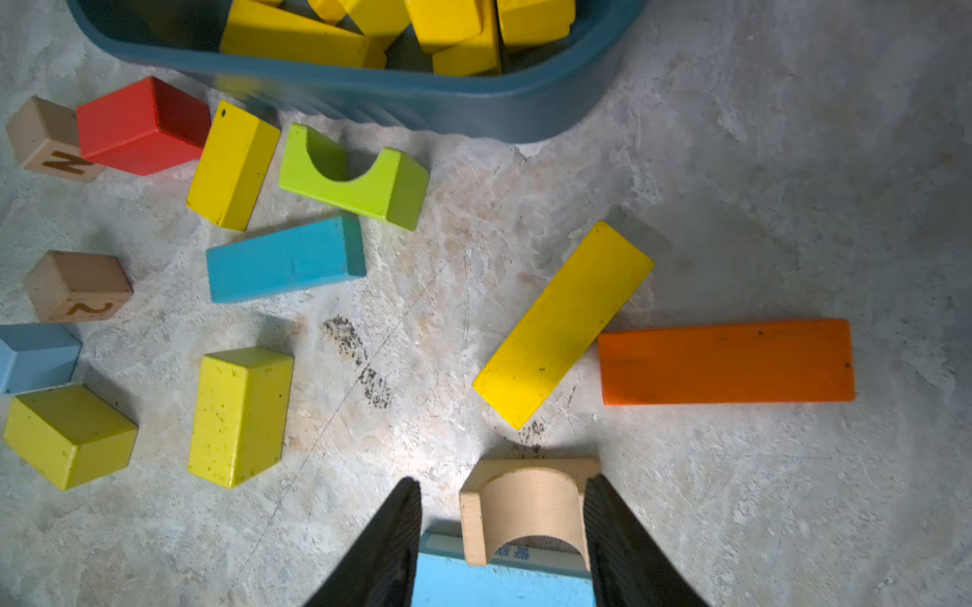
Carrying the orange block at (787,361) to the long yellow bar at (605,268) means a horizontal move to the left in the frame.
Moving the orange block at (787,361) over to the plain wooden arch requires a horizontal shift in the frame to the left.
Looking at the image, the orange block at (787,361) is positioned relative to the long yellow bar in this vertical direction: down.
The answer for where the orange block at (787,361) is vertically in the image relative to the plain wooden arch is up.
